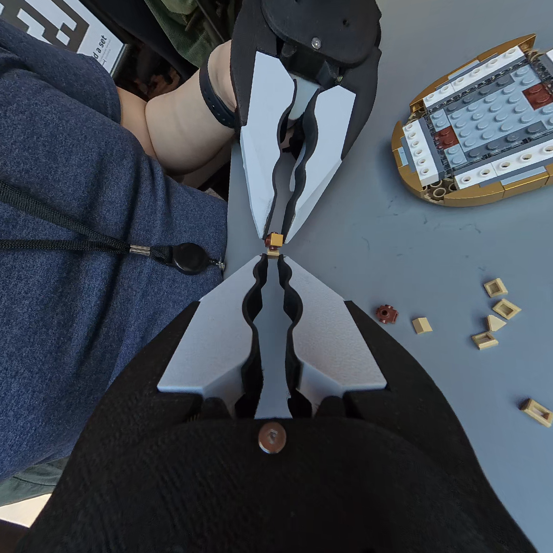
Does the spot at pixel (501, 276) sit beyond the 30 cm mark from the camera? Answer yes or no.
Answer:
no
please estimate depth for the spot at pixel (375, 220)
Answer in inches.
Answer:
The depth is 6.9 in.
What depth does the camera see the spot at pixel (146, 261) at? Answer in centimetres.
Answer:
Its depth is about 20.8 cm.
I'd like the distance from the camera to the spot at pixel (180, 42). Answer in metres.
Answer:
The camera is 0.837 m from the spot at pixel (180, 42).
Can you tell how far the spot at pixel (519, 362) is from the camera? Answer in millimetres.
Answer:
111 mm.
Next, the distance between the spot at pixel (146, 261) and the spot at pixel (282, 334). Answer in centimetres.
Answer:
Estimated: 13.7 cm.
